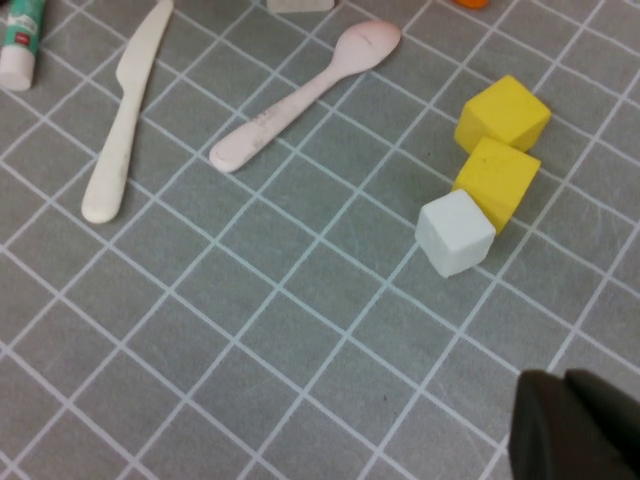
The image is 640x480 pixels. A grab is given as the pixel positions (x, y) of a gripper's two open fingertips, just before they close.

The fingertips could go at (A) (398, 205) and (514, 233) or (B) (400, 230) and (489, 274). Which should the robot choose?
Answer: B

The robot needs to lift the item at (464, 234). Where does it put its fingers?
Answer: [[400, 267], [492, 207]]

